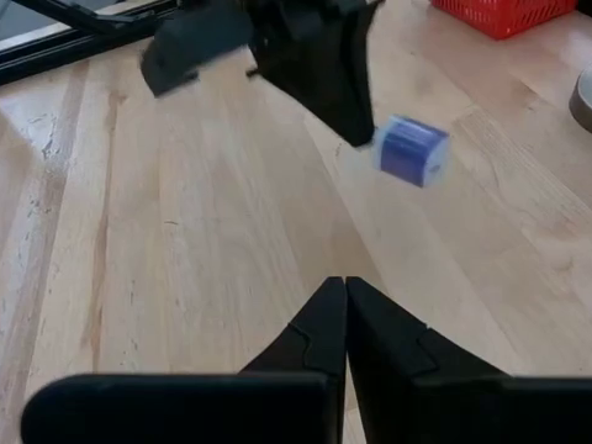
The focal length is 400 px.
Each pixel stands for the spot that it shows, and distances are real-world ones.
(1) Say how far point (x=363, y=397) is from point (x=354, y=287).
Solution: 2.4 cm
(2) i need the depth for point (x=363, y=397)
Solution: 8.4 cm
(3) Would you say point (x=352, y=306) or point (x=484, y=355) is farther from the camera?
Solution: Point (x=484, y=355)
